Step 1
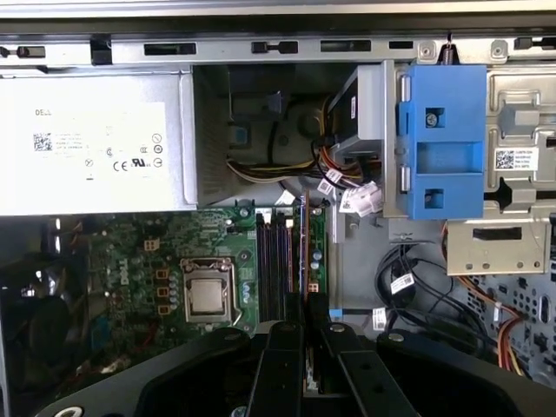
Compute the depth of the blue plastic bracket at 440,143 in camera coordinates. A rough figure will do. ~19 centimeters.
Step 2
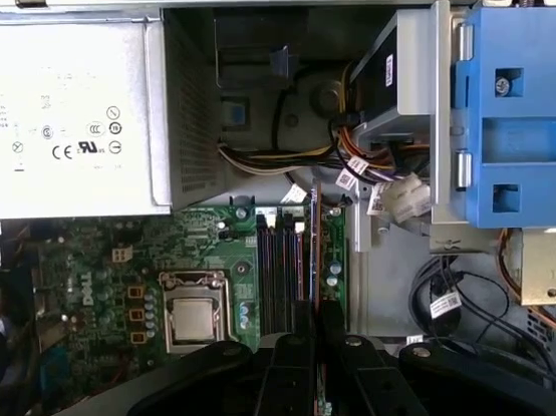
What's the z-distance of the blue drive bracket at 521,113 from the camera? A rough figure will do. ~15 centimeters.
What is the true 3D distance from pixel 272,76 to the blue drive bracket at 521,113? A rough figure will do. ~10 centimeters.
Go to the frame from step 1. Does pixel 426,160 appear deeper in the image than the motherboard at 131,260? No.
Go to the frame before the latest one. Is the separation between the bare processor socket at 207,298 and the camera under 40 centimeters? Yes.
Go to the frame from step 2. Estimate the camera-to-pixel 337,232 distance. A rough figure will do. ~31 centimeters.
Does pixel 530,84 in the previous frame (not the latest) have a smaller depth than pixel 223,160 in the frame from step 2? Yes.
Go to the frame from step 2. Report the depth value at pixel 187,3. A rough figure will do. ~15 centimeters.
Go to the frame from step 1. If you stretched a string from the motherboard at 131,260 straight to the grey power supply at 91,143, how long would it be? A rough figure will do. ~18 centimeters.
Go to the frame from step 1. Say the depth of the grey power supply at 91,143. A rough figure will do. ~19 centimeters.
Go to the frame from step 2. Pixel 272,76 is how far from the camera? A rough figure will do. ~16 centimeters.
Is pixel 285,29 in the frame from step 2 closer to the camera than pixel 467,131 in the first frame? Yes.
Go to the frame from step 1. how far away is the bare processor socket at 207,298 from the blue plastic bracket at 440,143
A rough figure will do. ~25 centimeters.
